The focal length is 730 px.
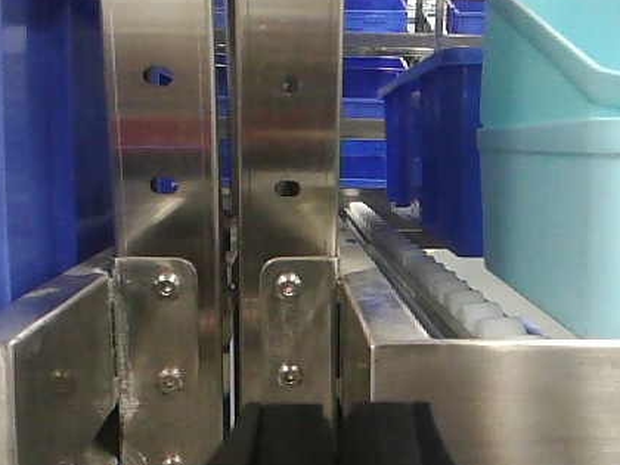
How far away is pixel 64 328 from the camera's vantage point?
295 mm

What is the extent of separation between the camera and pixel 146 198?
34.9cm

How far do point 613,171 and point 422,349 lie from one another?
0.120 meters

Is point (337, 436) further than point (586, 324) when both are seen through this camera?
No

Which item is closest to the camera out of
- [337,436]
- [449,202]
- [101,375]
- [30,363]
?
[337,436]

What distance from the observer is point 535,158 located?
381mm

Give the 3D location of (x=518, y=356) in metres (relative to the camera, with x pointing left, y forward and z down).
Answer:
(-0.074, 0.257, 0.044)

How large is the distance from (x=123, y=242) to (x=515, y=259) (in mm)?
214

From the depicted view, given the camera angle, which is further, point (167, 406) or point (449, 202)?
point (449, 202)

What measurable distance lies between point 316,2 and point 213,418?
0.209 metres

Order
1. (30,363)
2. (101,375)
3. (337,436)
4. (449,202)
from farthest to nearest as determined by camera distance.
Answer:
1. (449,202)
2. (101,375)
3. (30,363)
4. (337,436)

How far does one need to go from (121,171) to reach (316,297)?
113 mm

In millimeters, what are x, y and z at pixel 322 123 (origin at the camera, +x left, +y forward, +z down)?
(-6, 345, -52)

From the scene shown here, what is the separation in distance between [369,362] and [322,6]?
16.3 cm

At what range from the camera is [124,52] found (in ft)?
1.087

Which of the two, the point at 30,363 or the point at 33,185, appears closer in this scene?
the point at 30,363

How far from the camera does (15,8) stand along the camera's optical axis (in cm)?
31.1

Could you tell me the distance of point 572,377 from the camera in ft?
0.843

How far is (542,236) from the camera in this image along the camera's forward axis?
14.94 inches

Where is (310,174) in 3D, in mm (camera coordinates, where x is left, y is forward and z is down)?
(0, 353, -28)

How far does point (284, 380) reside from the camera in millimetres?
372

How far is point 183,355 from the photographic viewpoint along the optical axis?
1.194ft

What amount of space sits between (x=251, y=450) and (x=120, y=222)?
266mm
